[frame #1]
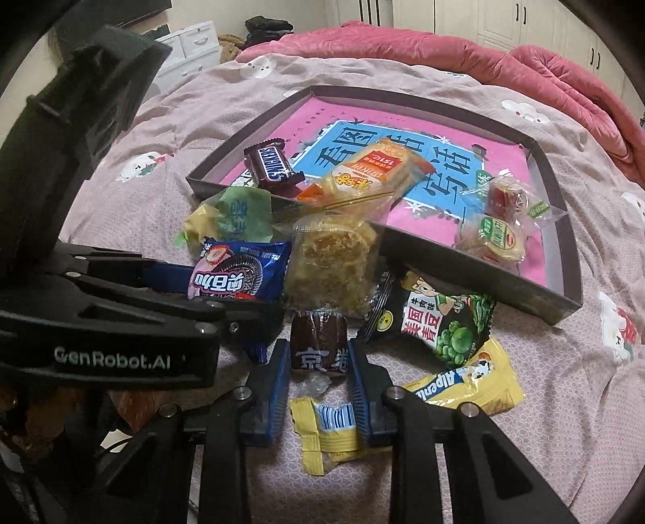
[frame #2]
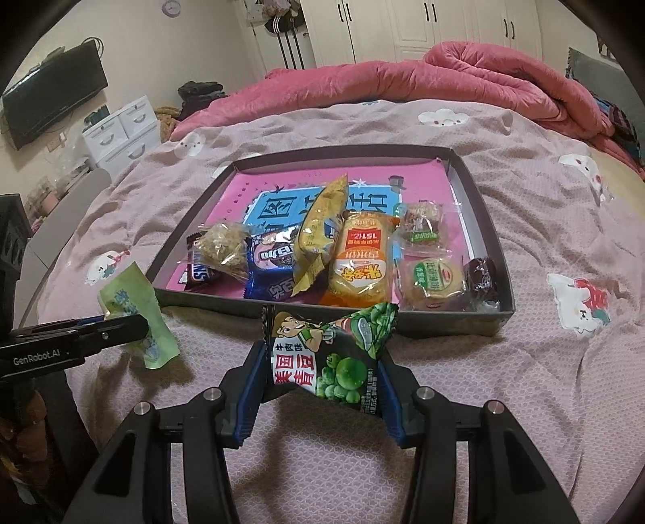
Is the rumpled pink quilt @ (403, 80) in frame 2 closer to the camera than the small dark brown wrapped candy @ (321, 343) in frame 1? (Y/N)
N
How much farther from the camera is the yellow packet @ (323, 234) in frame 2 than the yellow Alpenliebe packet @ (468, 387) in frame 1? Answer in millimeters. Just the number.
70
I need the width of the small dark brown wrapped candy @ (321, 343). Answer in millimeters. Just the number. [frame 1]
27
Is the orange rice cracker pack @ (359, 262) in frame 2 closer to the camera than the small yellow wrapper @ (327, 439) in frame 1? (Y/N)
N
